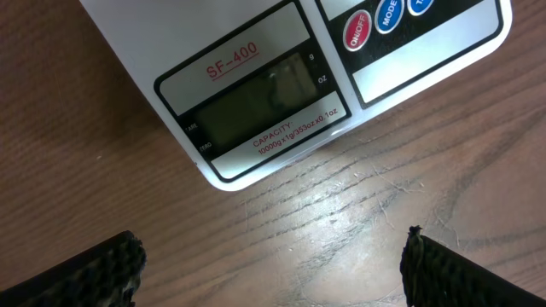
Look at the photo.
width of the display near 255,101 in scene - 0.8 inches.
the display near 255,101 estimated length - 2.0 inches.
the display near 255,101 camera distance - 4.7 inches.
